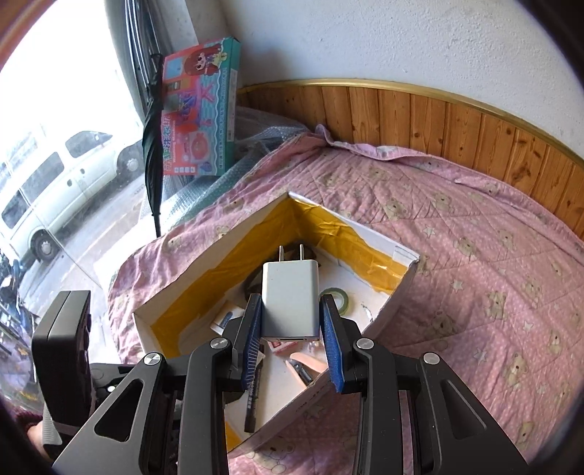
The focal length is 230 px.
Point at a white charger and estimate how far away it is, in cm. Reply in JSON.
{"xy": [288, 282], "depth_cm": 11.6}
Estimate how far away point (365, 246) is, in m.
0.29
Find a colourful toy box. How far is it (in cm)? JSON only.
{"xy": [199, 78], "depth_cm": 54.7}
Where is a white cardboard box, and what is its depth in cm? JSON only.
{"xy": [376, 269], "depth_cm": 29.8}
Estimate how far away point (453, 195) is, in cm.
41.3
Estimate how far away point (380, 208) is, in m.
0.44
